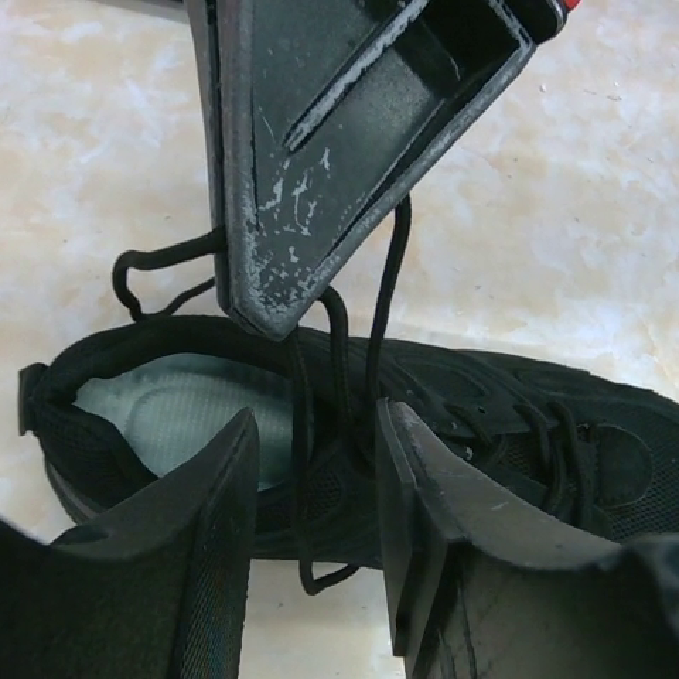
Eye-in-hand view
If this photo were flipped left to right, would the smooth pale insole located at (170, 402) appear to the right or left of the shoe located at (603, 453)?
right
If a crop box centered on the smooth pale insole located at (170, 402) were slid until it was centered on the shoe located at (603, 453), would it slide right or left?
right
